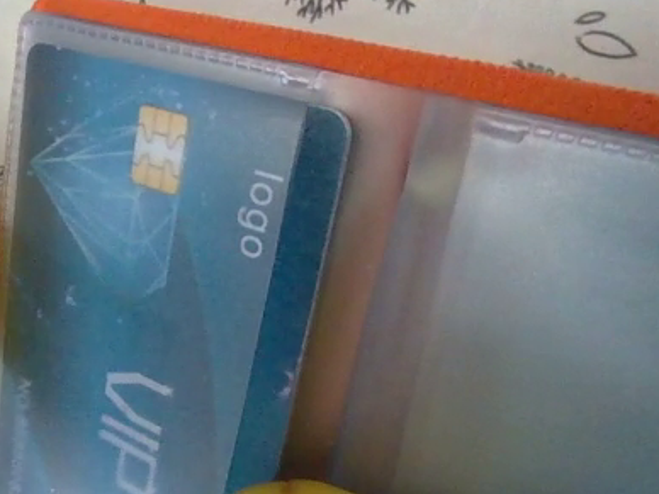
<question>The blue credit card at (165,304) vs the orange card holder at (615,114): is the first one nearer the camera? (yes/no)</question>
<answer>no</answer>
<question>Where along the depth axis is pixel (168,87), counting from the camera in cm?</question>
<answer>9.0cm</answer>
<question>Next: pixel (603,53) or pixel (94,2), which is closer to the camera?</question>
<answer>pixel (603,53)</answer>
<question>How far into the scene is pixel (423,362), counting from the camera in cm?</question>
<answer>8.2cm</answer>
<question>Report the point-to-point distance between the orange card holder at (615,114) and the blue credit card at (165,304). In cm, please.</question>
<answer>6.2cm</answer>
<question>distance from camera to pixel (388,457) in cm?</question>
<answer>8.6cm</answer>
